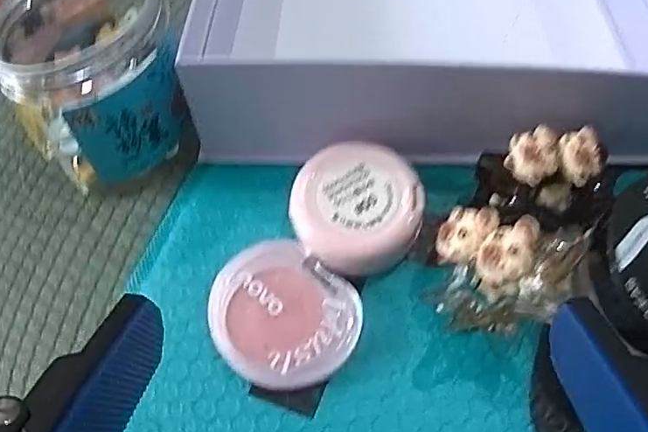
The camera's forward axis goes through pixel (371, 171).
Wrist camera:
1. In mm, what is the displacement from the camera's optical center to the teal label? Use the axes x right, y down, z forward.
-86, -9, 191
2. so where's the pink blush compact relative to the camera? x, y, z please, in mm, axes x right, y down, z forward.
-25, 61, 175
